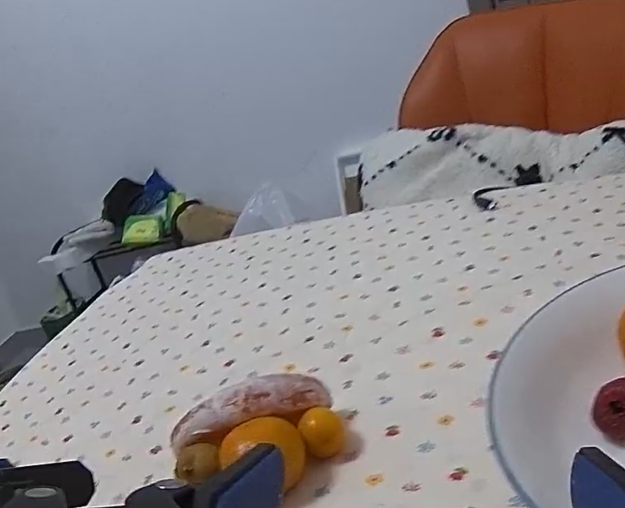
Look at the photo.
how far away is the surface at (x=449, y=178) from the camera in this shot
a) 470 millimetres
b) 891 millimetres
b) 891 millimetres

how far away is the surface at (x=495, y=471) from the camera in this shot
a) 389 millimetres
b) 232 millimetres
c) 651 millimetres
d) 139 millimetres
b) 232 millimetres

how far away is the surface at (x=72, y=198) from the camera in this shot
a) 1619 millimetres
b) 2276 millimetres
b) 2276 millimetres

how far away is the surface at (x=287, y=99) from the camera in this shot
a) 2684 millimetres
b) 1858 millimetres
b) 1858 millimetres

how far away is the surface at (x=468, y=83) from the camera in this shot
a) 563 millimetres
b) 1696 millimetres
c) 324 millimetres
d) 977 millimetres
d) 977 millimetres

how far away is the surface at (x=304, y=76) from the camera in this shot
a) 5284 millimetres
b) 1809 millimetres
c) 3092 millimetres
b) 1809 millimetres

